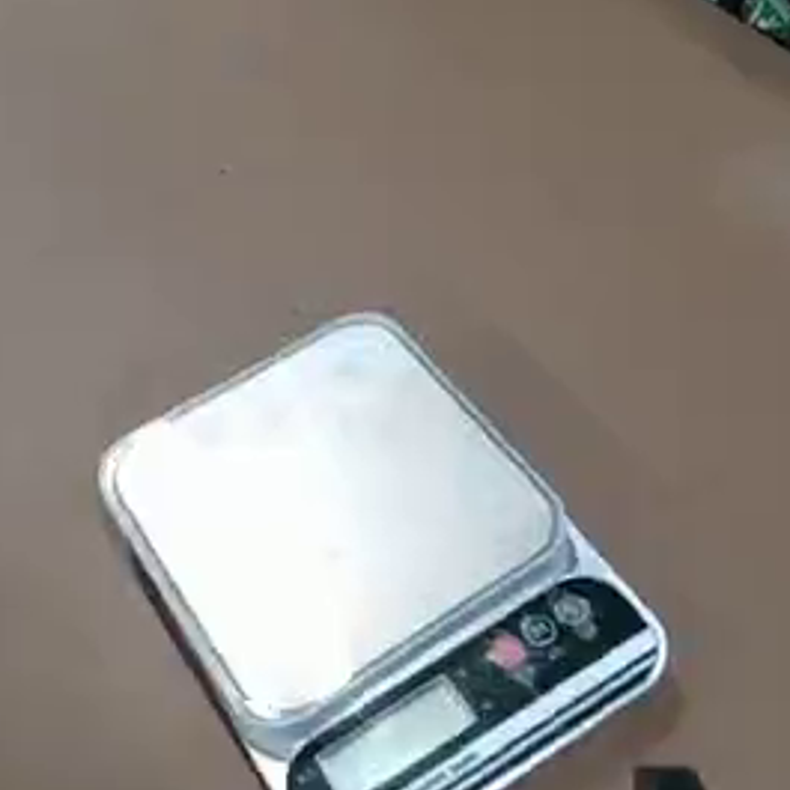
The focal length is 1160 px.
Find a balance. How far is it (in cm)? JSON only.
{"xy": [400, 621], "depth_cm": 41.5}
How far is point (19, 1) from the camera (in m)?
0.769
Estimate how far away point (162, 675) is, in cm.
45.0
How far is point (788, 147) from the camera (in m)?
0.598
